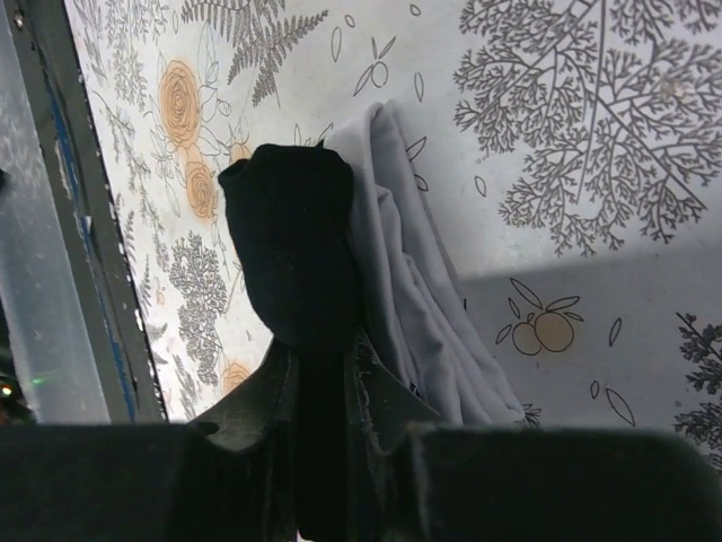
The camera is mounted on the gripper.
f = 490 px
What's the length of the vector from the spot at (674, 225) to the spot at (426, 320)? I need it in centimetres. Return JSON.
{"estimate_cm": 6.2}
Estimate the camera's range to the spot at (674, 225). I need it in centimetres. Return JSON.
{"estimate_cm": 10.2}
Tell me which of the spot at (715, 106) and the spot at (548, 202) sits nearer to the lens. Return JSON.
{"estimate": "spot at (715, 106)"}
does the spot at (473, 324) exceed 20 cm in distance from the camera
Return JSON.
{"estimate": false}
